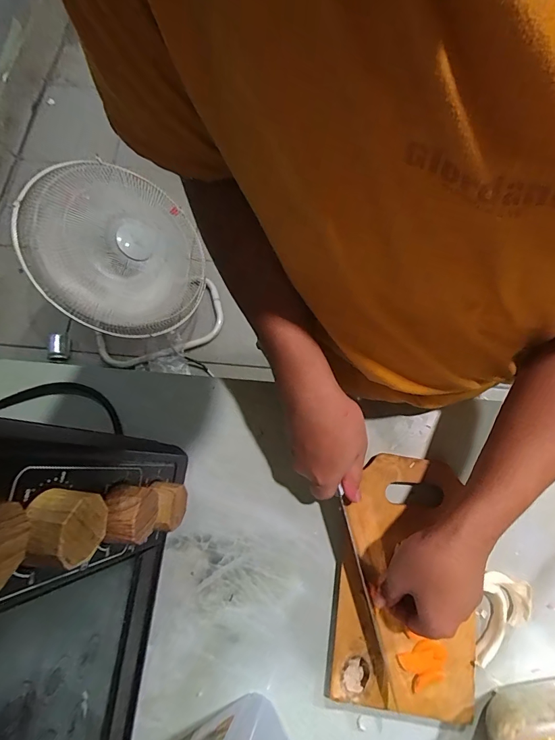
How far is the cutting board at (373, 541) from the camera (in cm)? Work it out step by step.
Edges: (416, 459), (400, 714)
True size ≈ 25.5 cm
Size in the image = sqrt((416 - 400)^2 + (714 - 459)^2) = 256 px
Focal length ≈ 390 px
Depth = focal length * true size / size in the image = 390 * 25.5 / 256 = 38.8 cm
